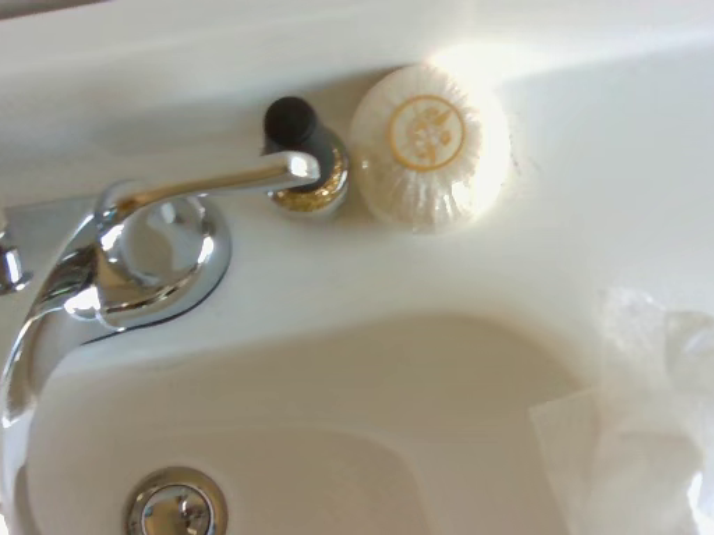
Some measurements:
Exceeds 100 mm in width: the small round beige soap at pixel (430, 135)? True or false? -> false
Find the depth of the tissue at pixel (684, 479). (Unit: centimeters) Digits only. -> 28
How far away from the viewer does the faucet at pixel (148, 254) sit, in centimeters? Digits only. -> 29
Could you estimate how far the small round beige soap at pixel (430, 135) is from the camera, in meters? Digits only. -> 0.31
